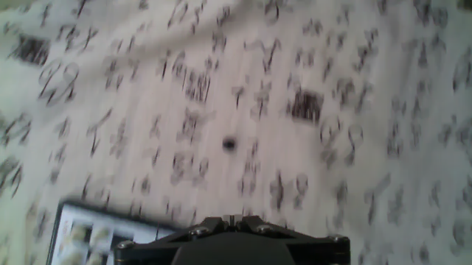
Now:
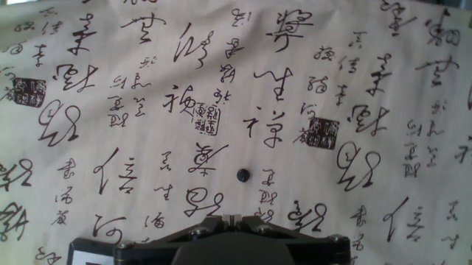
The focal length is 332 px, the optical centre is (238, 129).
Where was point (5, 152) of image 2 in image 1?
[6, 106]
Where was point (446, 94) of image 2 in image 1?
[432, 75]
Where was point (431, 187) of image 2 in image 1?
[413, 165]
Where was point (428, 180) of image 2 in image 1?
[410, 158]
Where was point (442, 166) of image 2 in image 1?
[425, 145]
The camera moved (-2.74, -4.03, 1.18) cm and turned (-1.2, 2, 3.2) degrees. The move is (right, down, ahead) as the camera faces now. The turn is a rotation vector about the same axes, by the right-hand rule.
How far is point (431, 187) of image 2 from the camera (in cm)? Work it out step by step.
Match in image 1: (413, 165)
Lens distortion: small
Without the rotation = (413, 165) rotated by (1.2, -2, -3.2) degrees = (400, 148)
Parallax in y = 148 - 187 = -39 px
Pixels from centre = 148 - 129 = 19 px
Depth = (focal length · move down - pixels from centre · move ahead) / parallax = (332 · (-4.03) - 19 · 1.18) / (-39) = (-1337.96 - 22.42) / (-39) = -1360.38 / (-39) = 34.9 cm
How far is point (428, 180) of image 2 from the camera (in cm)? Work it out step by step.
Match in image 1: (410, 158)
Lens distortion: small
Without the rotation = (410, 158) rotated by (1.2, -2, -3.2) degrees = (396, 141)
Parallax in y = 141 - 180 = -39 px
Pixels from centre = 141 - 129 = 12 px
Depth = (focal length · move down - pixels from centre · move ahead) / parallax = (332 · (-4.03) - 12 · 1.18) / (-39) = (-1337.96 - 14.16) / (-39) = -1352.12 / (-39) = 34.7 cm
